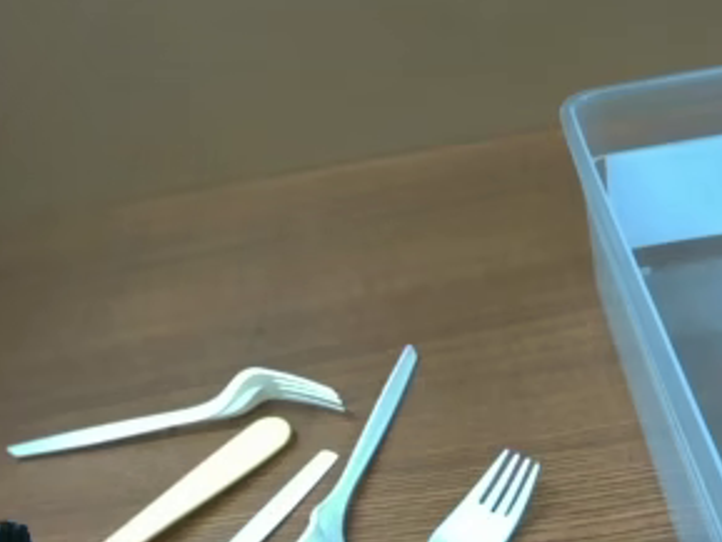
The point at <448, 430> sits 13.9 in from the camera.
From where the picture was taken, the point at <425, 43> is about 22.5 in away.
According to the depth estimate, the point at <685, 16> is 21.6 in from the camera.
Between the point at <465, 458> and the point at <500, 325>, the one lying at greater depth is the point at <500, 325>.
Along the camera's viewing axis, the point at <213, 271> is 20.8 in out.
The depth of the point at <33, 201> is 26.0 in.
